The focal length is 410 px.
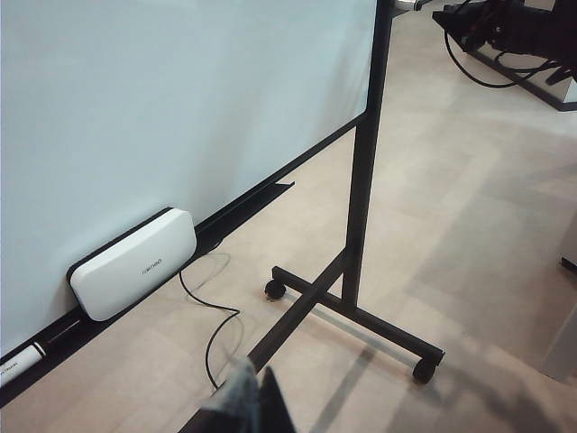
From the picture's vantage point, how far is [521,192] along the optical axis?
5.565 feet

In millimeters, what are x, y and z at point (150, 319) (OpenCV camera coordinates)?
(-439, 307, 1232)

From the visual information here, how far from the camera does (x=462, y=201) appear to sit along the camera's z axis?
1660mm

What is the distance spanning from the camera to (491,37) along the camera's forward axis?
574 mm

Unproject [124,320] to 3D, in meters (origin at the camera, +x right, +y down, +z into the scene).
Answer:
(-0.514, 0.309, 1.232)

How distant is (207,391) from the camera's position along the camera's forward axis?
41.14 inches

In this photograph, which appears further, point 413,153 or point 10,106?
point 413,153

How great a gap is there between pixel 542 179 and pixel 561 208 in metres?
0.209

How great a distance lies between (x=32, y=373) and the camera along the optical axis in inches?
13.63

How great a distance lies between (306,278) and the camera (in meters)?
1.351

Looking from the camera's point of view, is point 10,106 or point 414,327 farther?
point 414,327

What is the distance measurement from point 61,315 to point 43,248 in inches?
2.87

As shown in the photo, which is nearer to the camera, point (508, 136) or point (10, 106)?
point (10, 106)

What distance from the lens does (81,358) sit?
3.711 feet

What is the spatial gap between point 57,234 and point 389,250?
121.9 centimetres

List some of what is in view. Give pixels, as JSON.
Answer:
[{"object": "cable", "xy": [222, 325]}]

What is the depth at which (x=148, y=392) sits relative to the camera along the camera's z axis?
3.440 feet

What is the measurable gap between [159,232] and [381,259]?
109.8 cm
